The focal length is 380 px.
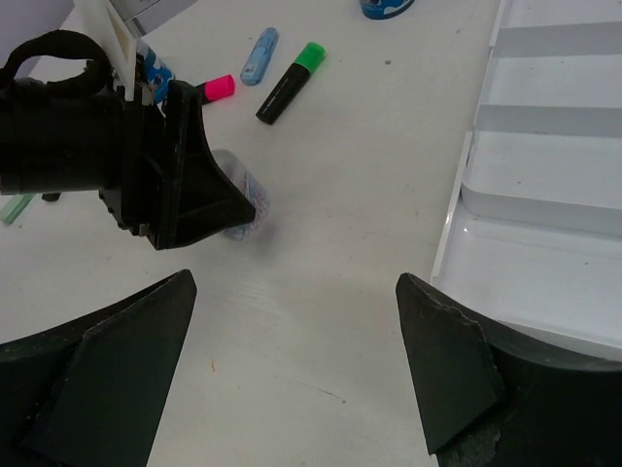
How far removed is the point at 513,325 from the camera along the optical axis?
237 mm

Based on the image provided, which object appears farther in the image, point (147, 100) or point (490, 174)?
point (490, 174)

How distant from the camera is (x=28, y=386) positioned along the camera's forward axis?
0.06 m

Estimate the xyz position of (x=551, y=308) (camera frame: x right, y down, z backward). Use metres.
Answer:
(0.161, 0.047, -0.252)

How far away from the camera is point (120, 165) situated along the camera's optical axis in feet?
0.70

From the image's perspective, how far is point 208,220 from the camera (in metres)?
0.27

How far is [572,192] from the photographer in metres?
0.27

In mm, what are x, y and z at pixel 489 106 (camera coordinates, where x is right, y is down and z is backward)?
(139, -104, -295)

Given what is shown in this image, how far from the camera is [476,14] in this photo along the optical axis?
0.38 meters

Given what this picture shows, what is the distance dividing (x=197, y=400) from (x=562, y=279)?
0.30m

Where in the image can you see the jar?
[256, 195]

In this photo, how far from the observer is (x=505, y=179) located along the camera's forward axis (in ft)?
0.97

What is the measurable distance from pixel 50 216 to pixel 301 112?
1.226 ft

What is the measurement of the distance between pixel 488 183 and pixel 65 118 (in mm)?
288

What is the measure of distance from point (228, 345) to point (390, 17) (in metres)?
0.38

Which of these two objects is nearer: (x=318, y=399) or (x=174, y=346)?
(x=174, y=346)

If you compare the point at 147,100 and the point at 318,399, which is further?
the point at 318,399

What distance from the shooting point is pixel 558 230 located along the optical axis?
0.883ft
